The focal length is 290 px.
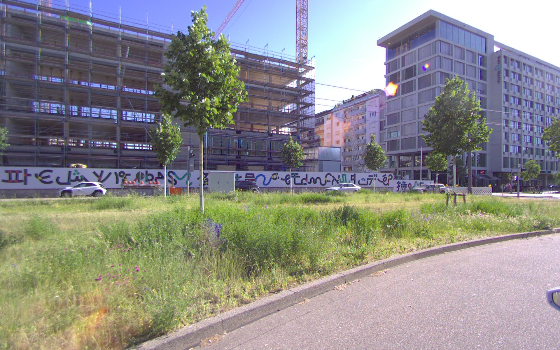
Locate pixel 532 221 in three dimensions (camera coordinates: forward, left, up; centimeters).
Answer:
(894, -780, -133)

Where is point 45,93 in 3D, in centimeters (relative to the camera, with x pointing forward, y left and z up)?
(3669, 3024, 1030)

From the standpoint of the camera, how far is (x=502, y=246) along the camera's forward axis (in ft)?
21.0

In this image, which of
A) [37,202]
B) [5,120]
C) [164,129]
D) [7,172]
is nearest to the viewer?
[37,202]

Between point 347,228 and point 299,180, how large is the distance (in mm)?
32475

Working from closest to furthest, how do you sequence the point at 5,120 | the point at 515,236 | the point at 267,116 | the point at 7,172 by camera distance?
1. the point at 515,236
2. the point at 7,172
3. the point at 5,120
4. the point at 267,116

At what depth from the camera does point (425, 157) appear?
35141mm

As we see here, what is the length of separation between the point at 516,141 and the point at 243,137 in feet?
222

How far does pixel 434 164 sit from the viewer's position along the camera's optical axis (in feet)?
112

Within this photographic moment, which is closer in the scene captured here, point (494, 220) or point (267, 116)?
point (494, 220)

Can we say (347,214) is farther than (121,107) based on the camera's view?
No

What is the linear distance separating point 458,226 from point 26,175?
116 feet

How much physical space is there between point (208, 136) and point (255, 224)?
37474 millimetres

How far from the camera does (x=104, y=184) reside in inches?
1082

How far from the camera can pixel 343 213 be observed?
8.02m

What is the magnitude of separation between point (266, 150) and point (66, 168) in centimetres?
2687

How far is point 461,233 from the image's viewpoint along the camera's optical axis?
719cm

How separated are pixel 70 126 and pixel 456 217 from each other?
153 feet

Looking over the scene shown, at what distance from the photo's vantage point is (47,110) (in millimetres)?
37556

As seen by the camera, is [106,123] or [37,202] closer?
[37,202]

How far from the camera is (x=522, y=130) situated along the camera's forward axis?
7110 cm

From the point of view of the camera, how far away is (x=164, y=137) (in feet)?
64.9

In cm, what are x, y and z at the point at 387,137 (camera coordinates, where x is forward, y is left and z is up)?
(6991, -2574, 932)
